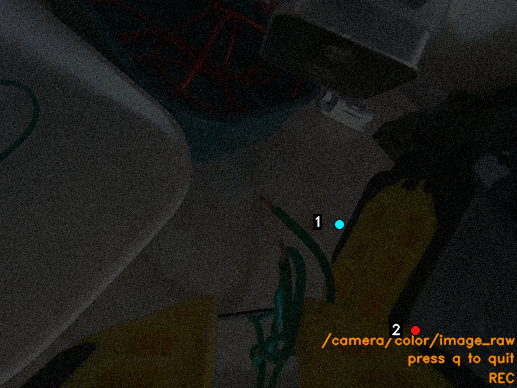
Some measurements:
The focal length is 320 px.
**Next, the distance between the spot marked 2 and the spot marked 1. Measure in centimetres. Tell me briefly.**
Close to 21.5 centimeters.

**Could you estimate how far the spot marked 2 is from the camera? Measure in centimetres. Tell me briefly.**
Close to 7.0 centimeters.

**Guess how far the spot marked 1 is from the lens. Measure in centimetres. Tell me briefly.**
Depth: 28.1 centimeters.

